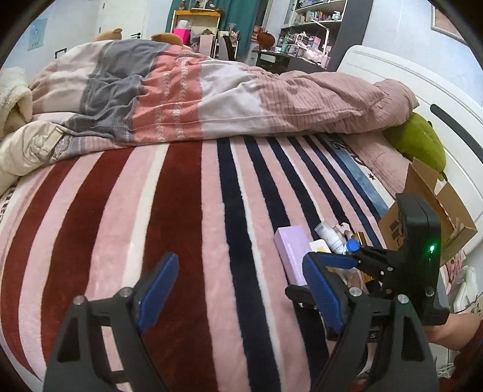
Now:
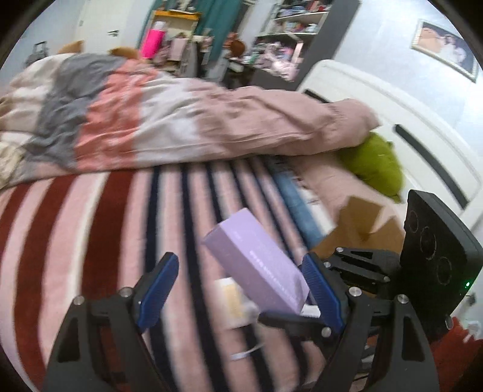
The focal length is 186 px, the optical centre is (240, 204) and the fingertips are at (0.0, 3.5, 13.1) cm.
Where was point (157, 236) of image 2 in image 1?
[242, 199]
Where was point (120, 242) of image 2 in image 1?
[196, 208]
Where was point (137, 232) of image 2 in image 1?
[214, 198]
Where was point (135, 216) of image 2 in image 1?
[208, 182]
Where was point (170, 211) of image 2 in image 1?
[246, 178]
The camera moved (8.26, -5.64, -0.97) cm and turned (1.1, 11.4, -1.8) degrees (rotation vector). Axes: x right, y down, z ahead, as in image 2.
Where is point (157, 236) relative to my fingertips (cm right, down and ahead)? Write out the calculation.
Same point in image 1: (242, 199)
Lens distortion: too large to triangulate
Depth by eye ≈ 29.6 cm
Right of the camera ≈ -14.5 cm
Down from the camera ≈ 5.6 cm
From the fingertips = (right, down, depth) − fingertips = (-14.5, 5.6, 29.6) − (0.0, 3.5, 13.1) = (-14.5, 2.1, 16.5) cm
Would closing now pinch that exact spot? no
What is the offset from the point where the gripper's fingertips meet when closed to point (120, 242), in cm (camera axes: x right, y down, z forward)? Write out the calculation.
Same point in image 1: (196, 208)
Lens distortion: too large to triangulate
Depth by eye ≈ 25.6 cm
Right of the camera ≈ -19.9 cm
Down from the camera ≈ 6.4 cm
From the fingertips = (right, down, depth) − fingertips = (-19.9, 6.4, 25.6) − (0.0, 3.5, 13.1) = (-19.9, 2.9, 12.5) cm
Would closing now pinch that exact spot? no
